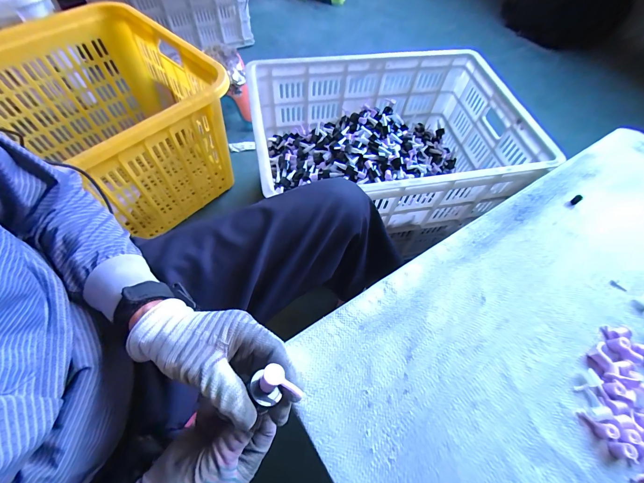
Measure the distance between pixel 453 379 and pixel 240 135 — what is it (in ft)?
3.92

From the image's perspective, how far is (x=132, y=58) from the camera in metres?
0.97

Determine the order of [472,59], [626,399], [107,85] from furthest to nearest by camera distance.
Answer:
[107,85] → [472,59] → [626,399]

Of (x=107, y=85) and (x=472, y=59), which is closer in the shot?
(x=472, y=59)

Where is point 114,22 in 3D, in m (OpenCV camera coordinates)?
(-0.635, -0.672, 0.887)

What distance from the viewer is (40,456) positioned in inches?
9.08

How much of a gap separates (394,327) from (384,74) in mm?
755

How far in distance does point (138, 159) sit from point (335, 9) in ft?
5.32

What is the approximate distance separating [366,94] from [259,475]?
3.491 ft

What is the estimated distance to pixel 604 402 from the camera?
1.255ft

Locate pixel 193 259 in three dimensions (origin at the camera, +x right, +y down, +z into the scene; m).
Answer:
(-0.175, 0.025, 0.395)

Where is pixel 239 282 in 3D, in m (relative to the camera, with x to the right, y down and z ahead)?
(-0.113, 0.057, 0.396)

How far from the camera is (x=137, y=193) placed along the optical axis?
73.5 cm

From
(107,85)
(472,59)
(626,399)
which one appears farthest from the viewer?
(107,85)

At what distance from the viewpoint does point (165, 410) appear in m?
0.33

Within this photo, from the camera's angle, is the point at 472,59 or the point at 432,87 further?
the point at 432,87

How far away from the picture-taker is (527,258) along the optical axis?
49.2 centimetres

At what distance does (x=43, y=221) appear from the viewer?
0.981 feet

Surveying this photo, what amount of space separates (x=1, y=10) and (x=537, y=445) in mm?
1650

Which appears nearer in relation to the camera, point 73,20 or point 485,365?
point 485,365

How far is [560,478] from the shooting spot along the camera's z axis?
34.4 centimetres

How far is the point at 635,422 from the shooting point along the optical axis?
1.201ft

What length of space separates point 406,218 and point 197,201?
27.33 inches
